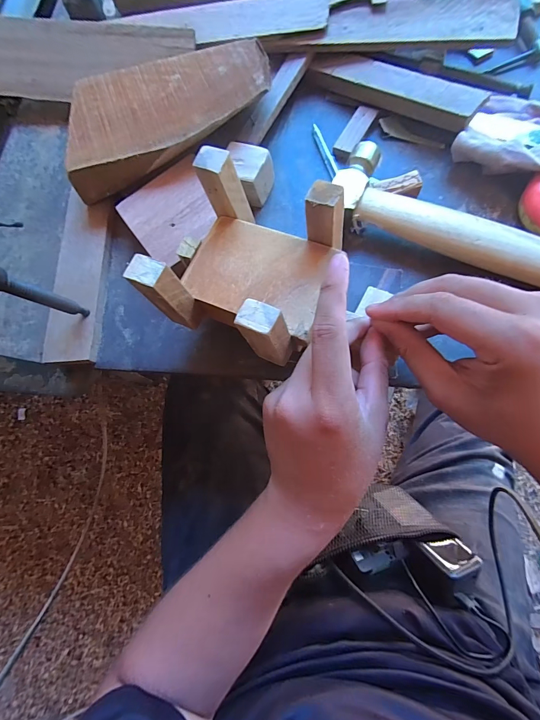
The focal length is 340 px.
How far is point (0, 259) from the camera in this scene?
35.7cm

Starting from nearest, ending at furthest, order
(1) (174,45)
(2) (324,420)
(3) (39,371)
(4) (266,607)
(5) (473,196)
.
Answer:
(2) (324,420) < (4) (266,607) < (3) (39,371) < (5) (473,196) < (1) (174,45)

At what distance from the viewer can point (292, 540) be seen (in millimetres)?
222

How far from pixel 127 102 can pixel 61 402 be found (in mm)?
880

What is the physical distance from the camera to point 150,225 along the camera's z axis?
30.6 cm

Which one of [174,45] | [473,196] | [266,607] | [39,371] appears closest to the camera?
[266,607]

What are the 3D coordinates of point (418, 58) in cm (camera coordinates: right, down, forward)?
(14.9, -30.3, 34.6)

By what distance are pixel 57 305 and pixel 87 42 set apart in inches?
11.68

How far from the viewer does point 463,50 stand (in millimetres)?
354

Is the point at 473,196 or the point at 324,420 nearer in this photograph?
the point at 324,420

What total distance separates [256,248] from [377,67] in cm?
24.5

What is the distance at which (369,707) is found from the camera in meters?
0.263

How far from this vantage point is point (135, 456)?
97.3 cm

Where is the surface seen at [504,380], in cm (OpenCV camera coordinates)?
(11.9, 1.0, 17.5)

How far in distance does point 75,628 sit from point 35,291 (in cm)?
95.1

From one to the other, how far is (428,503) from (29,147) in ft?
2.246

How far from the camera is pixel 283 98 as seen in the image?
0.346 m

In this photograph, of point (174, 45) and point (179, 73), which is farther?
point (174, 45)

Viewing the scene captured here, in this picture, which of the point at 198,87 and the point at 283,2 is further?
the point at 283,2

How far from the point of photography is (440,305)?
187 millimetres

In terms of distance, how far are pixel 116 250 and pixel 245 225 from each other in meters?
0.158

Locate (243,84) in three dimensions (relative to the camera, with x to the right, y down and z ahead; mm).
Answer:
(-24, -242, 302)

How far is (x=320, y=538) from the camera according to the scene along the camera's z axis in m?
0.222
